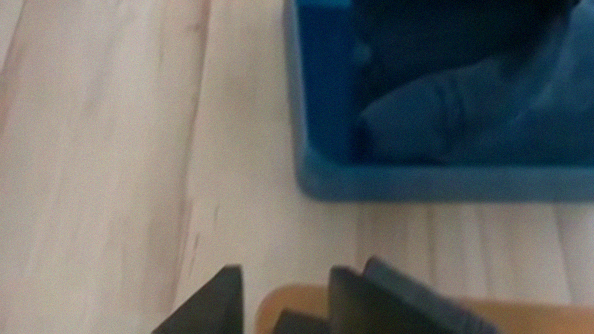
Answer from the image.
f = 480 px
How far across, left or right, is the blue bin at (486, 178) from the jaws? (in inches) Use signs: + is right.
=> 5.3
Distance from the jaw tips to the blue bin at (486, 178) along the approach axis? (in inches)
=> 7.1
